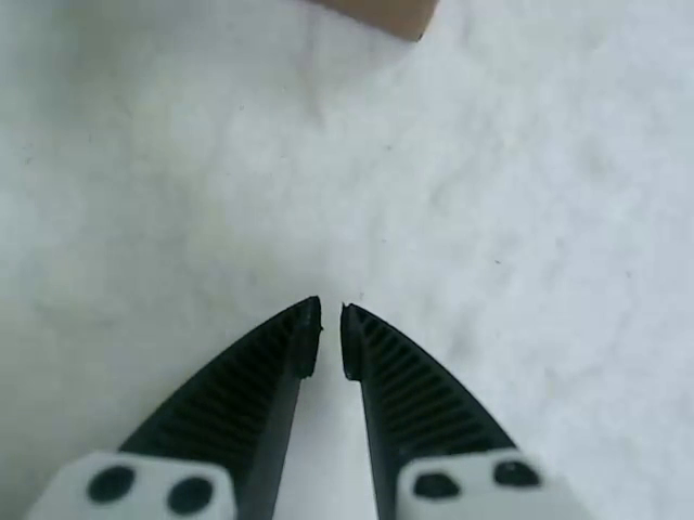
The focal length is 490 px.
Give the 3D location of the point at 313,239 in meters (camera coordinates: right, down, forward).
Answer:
(-0.013, -0.006, 0.141)

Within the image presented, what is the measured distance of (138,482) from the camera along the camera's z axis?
0.240ft

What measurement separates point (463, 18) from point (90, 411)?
15.8 cm

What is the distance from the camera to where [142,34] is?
149 mm

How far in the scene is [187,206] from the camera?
0.14 metres

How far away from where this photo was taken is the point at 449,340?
13.9 centimetres

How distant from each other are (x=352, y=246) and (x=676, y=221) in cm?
9.3

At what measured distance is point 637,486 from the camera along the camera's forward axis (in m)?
0.13

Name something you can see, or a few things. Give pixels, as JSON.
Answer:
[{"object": "box", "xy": [378, 13]}]

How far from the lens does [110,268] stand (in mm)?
143

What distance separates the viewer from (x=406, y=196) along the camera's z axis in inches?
5.58

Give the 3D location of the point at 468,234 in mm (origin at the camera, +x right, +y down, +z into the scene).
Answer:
(32, -7, 141)

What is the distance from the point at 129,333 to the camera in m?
0.14

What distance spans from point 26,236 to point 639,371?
0.584 feet

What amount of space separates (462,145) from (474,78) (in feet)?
0.07
